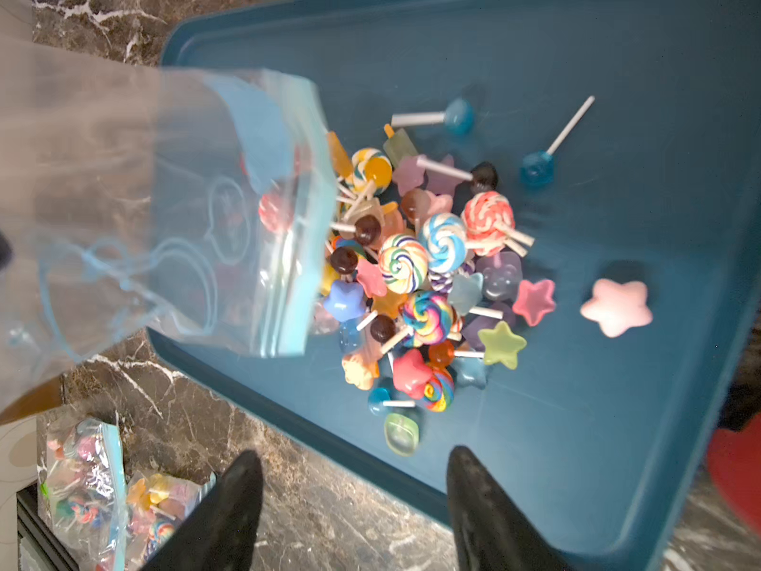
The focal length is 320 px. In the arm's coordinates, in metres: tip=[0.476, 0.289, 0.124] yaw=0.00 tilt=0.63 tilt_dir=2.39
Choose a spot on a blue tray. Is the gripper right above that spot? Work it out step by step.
Blue tray: at (683, 161)
Going straight down, the gripper lands at: (434, 375)
Offset right in the image ≈ 0.099 m
Offset up in the image ≈ 0.096 m
Image right, in the arm's axes = (cos(yaw), sin(yaw)) = (cos(0.00), sin(0.00)) = (1.000, 0.000)
Image up, in the arm's axes = (-sin(yaw), cos(yaw)) = (0.000, 1.000)
Move = offset right * image right + offset up * image up = 0.099 * (1.000, 0.000) + 0.096 * (0.000, 1.000) = (0.099, 0.096) m
Target = tip + move = (0.476, 0.289) + (0.099, 0.096) = (0.575, 0.385) m
Length of the move = sqrt(0.099^2 + 0.096^2) = 0.138 m
Lined up (within 0.02 m)? 0.138 >= 0.02, so no
